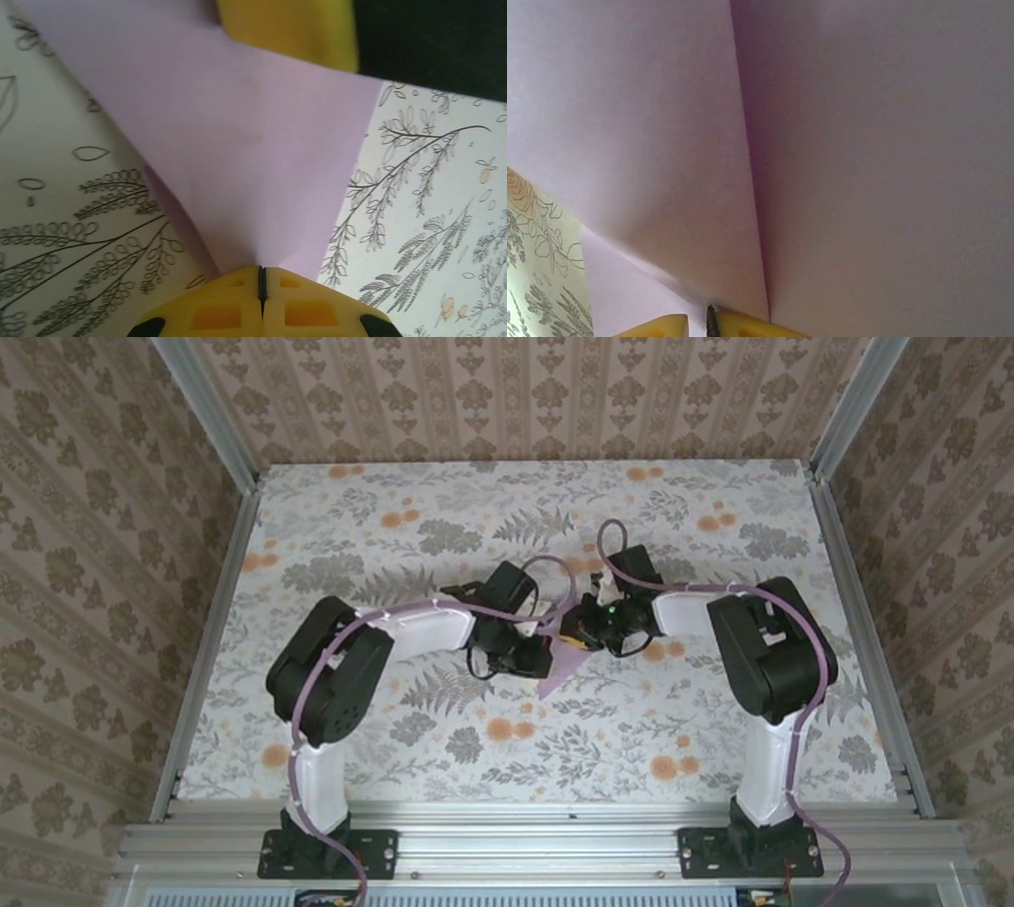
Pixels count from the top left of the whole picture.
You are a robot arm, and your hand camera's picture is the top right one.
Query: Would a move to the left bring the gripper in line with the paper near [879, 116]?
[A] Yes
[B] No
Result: B
